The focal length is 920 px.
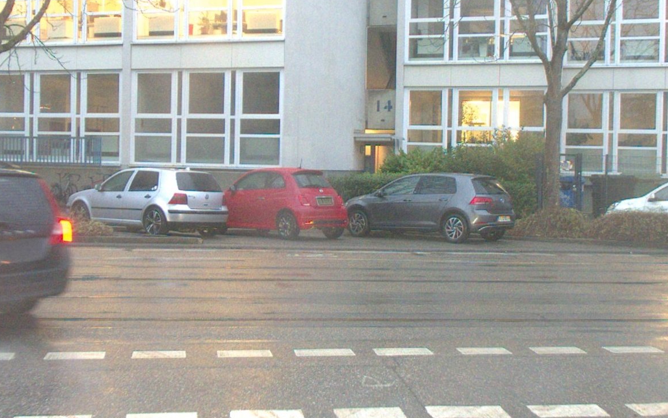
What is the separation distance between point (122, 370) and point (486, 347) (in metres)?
3.25

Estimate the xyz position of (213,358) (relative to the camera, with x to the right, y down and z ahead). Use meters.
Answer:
(-1.01, 1.20, 7.76)

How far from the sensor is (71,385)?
7.01m

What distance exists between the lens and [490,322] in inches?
382

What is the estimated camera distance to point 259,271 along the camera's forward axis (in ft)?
44.9

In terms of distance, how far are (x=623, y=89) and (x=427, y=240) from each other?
15334mm

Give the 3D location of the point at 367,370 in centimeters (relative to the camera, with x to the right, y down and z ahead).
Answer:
(27, 125, 755)

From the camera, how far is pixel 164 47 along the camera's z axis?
28.7 m

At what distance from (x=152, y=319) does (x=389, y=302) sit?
2.93 m

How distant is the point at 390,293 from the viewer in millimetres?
11683

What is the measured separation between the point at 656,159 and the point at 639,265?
17843 mm

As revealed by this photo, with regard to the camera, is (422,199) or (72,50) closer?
(422,199)

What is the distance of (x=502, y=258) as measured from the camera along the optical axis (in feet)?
55.2

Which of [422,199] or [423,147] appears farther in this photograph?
[423,147]

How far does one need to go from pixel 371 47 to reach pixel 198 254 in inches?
870

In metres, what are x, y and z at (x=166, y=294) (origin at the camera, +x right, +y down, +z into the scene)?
(-2.00, 0.97, 10.97)

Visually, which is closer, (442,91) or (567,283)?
(567,283)

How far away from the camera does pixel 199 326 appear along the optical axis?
358 inches

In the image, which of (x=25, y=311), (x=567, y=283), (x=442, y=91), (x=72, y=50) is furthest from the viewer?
(x=442, y=91)

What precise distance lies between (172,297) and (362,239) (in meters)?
10.3

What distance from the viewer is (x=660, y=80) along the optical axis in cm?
3236

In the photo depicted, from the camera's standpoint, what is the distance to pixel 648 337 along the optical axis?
9.02 meters

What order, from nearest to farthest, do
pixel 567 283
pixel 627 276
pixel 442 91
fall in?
pixel 567 283, pixel 627 276, pixel 442 91
